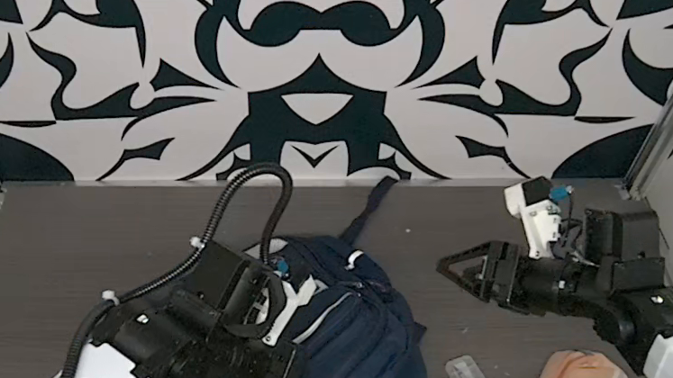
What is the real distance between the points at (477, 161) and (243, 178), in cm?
77.6
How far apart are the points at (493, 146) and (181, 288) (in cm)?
81.9
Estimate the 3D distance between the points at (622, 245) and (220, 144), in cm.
76.2
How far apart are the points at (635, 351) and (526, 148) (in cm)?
71.2
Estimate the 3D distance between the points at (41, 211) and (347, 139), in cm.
56.8
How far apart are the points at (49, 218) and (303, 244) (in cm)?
48.2
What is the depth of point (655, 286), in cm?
64.1
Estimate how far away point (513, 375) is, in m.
0.991
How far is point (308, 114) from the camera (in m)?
1.182
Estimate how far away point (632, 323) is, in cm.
59.5
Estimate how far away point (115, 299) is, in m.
0.587
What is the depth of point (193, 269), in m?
0.612
